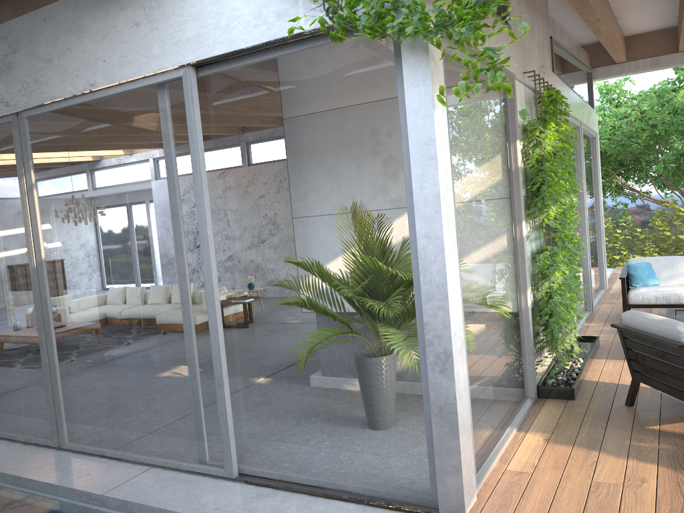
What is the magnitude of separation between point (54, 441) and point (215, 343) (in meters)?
2.04

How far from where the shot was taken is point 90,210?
14.4ft

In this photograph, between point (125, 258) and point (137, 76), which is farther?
point (125, 258)

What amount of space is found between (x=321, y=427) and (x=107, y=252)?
2043 millimetres

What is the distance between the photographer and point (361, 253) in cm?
342

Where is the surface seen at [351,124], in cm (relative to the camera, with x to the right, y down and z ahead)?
(6, -75, 337)

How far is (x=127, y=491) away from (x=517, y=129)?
3914 mm

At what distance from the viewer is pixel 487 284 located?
3.95 metres

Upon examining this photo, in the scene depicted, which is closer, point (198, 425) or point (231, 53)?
point (231, 53)

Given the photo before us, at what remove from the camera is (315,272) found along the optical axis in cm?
359

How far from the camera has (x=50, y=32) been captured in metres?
4.37

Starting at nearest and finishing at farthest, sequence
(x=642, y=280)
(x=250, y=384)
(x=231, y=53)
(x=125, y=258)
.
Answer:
1. (x=231, y=53)
2. (x=250, y=384)
3. (x=125, y=258)
4. (x=642, y=280)

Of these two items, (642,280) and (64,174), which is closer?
(64,174)

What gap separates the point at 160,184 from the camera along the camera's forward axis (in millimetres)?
4014

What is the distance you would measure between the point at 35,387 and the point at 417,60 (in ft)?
13.4

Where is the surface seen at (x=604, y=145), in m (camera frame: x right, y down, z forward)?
(5.98, -2.52, 13.51)

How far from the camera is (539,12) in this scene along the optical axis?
5.94m

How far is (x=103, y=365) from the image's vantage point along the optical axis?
4496mm

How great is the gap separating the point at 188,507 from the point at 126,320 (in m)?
1.43

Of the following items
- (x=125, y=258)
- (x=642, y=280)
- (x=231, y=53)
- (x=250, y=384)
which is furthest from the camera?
(x=642, y=280)

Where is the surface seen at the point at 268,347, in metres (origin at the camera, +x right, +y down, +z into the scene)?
(-0.47, 0.58, 3.82)

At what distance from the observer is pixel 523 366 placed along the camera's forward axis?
4.73 meters

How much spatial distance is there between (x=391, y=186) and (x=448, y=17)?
91 centimetres
